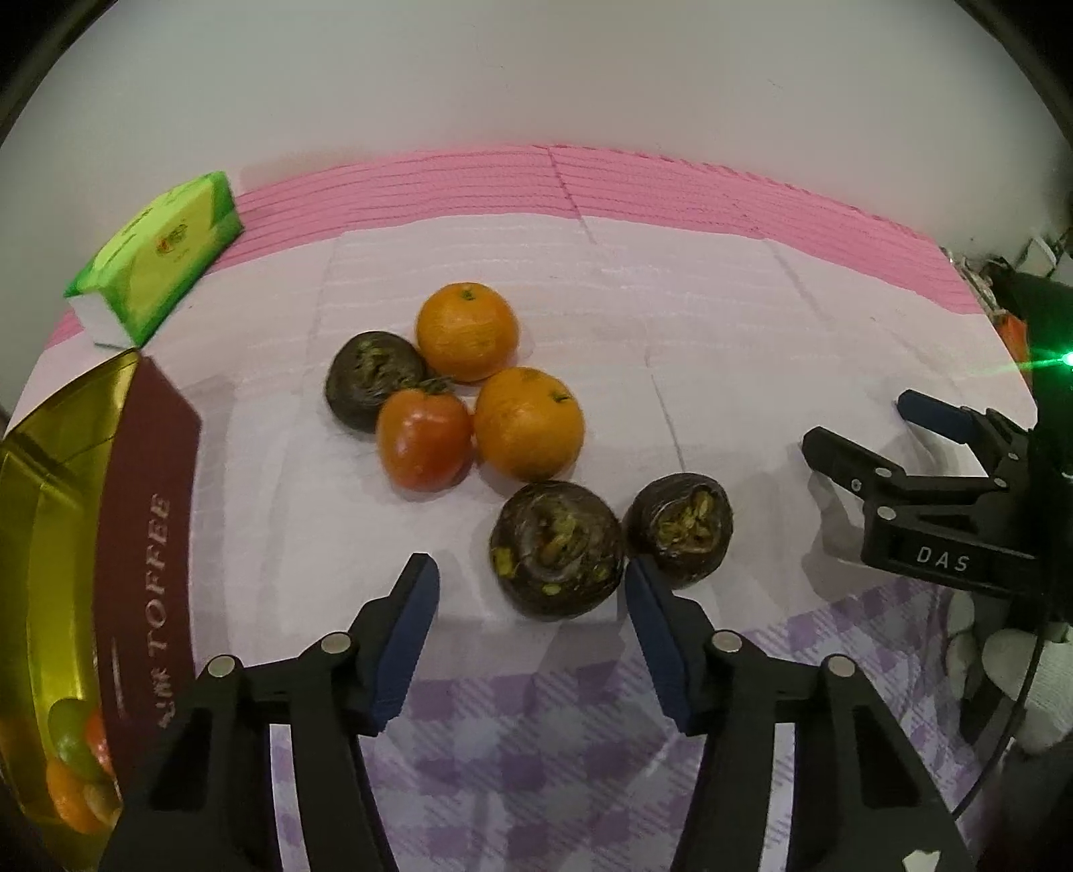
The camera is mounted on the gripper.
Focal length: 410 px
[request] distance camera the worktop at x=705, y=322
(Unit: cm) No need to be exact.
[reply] 19 centimeters
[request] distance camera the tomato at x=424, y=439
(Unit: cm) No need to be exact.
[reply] 12 centimeters
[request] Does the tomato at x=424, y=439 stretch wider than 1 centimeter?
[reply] yes
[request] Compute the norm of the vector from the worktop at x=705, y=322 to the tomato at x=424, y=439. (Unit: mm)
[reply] 152 millimeters
